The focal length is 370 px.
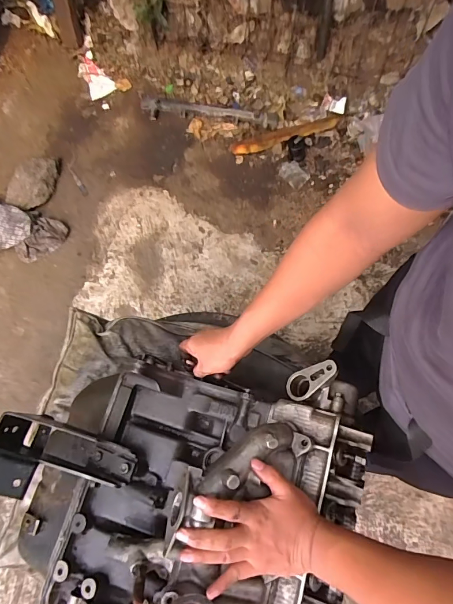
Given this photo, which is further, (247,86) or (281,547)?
(247,86)

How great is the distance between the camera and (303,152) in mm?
1445

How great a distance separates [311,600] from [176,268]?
110.0cm

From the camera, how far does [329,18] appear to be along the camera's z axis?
1.315 m

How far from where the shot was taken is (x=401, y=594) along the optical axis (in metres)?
0.287

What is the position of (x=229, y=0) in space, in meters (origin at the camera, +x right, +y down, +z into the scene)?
(0.014, -1.117, 1.408)

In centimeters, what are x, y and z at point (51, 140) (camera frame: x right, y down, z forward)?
(-71.4, -66.0, 155.1)

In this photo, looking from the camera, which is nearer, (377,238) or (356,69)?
(377,238)

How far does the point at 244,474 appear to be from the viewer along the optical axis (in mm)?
423

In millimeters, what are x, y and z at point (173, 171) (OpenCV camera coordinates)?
(-205, -512, 1474)

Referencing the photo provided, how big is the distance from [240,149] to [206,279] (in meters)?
0.539

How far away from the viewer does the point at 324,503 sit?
0.454 metres

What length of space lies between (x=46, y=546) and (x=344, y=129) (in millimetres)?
1535

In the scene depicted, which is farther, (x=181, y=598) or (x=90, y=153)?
(x=90, y=153)

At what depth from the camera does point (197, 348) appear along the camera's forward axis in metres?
0.541

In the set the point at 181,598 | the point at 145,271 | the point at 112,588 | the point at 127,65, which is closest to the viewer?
the point at 181,598

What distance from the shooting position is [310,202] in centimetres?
136.0

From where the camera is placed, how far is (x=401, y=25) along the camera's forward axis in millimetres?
1246

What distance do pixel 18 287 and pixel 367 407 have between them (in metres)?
1.299

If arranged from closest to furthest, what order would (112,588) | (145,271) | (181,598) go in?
(181,598) → (112,588) → (145,271)

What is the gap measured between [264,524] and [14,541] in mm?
525

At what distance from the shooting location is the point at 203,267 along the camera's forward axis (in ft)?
4.539

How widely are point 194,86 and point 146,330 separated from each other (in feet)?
4.010
